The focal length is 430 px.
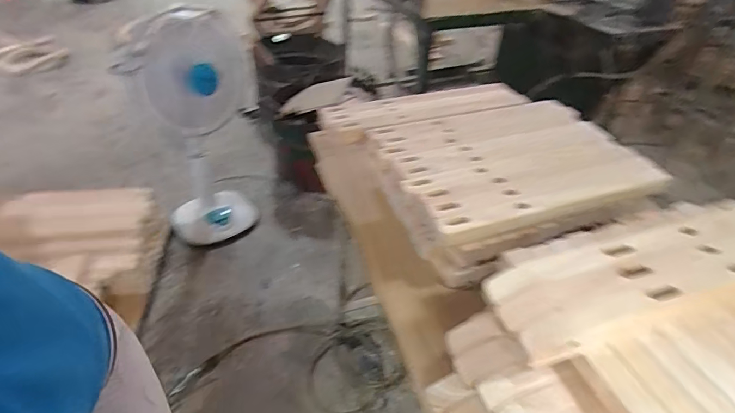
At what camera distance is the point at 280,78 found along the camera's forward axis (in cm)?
246.4

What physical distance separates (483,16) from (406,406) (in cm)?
161.8

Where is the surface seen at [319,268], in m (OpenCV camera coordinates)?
(-0.199, 0.256, 1.794)

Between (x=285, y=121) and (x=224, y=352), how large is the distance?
108.8cm

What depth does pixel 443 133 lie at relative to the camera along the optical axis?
0.808m

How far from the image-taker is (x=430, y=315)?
26.68 inches

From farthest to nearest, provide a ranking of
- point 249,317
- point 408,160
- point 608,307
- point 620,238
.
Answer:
point 249,317 > point 408,160 > point 620,238 > point 608,307

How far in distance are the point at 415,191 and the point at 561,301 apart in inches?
10.80

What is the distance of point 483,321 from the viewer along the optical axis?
53.4 centimetres

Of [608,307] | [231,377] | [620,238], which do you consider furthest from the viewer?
[231,377]

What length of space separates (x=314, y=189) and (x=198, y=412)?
45.19 inches

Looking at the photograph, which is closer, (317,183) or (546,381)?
(546,381)

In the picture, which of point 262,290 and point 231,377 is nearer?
point 231,377

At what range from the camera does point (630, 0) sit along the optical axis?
163.1cm

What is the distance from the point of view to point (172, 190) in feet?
6.762

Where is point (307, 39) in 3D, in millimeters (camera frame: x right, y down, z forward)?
(-371, -1029, 2688)

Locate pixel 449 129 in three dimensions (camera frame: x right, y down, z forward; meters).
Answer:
(0.156, -0.146, 0.821)

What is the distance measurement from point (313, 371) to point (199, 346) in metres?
0.402

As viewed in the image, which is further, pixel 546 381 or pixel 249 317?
pixel 249 317

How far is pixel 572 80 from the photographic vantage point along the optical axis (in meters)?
1.913

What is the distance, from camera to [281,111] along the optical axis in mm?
2041

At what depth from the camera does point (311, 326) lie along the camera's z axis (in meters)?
1.586

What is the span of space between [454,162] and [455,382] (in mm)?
353
